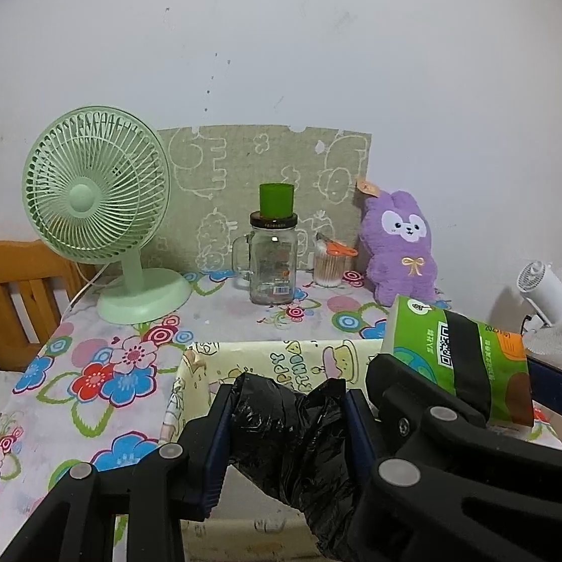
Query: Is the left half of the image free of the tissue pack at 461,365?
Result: yes
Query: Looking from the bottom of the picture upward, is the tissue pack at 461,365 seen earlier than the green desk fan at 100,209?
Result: yes
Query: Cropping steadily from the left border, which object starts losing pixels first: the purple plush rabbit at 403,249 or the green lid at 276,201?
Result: the green lid
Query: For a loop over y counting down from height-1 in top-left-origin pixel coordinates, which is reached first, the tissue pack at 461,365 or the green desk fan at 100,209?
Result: the tissue pack
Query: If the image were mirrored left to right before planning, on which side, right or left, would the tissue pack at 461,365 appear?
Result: left
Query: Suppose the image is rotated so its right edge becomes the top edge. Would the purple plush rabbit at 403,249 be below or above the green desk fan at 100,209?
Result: above
